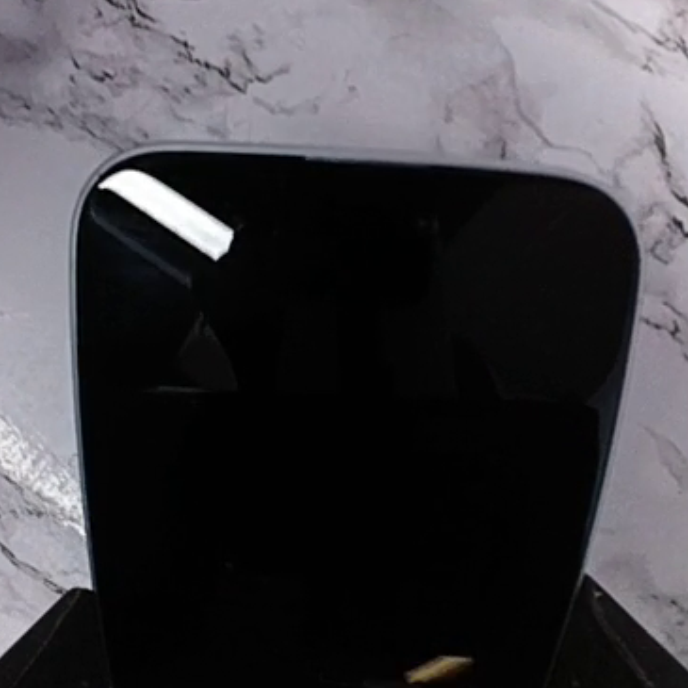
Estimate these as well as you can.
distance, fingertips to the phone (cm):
4
